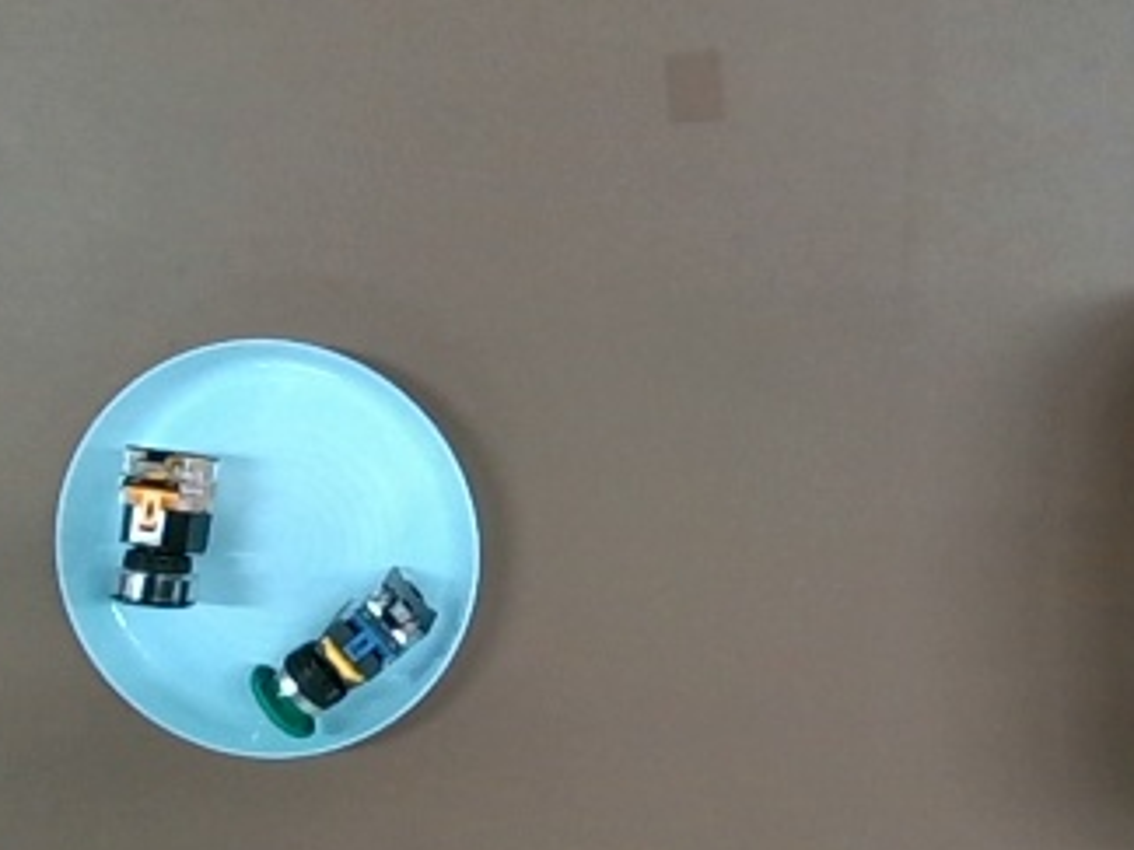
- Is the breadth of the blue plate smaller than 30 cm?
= yes
